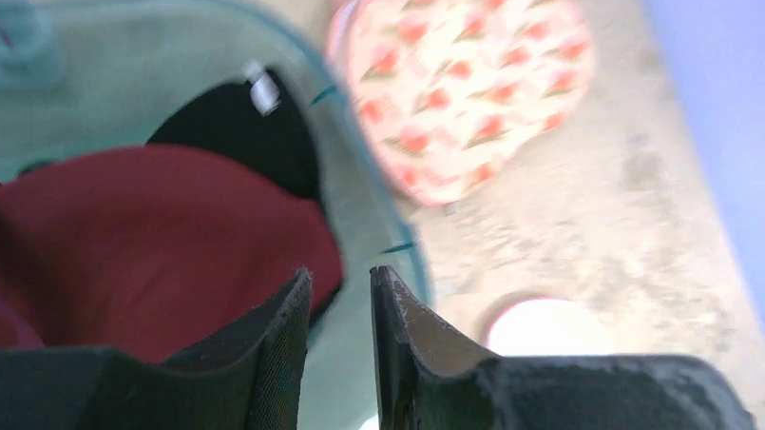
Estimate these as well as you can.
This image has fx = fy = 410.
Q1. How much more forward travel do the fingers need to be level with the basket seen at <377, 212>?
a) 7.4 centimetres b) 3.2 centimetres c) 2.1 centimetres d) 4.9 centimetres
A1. a) 7.4 centimetres

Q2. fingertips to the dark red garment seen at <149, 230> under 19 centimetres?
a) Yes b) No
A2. a) Yes

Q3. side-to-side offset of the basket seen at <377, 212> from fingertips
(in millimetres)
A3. right 13 millimetres

